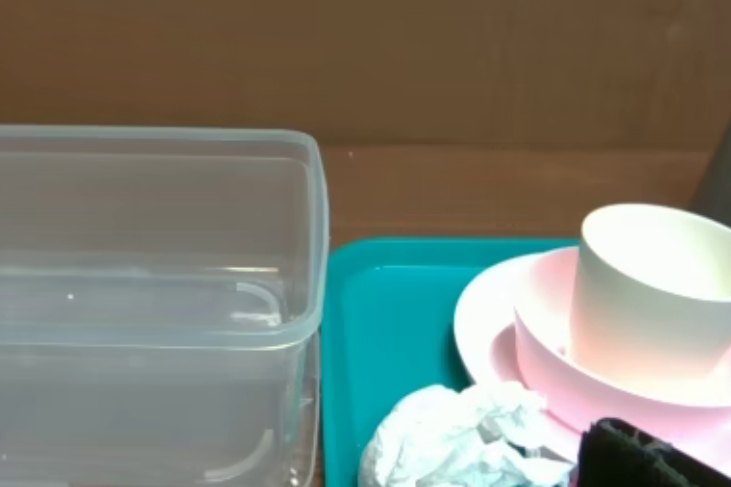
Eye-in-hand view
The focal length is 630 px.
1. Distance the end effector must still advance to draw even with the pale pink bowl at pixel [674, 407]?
12.0cm
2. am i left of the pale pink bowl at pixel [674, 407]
yes
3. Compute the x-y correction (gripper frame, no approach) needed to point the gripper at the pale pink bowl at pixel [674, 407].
15.6cm right, then 10.3cm down
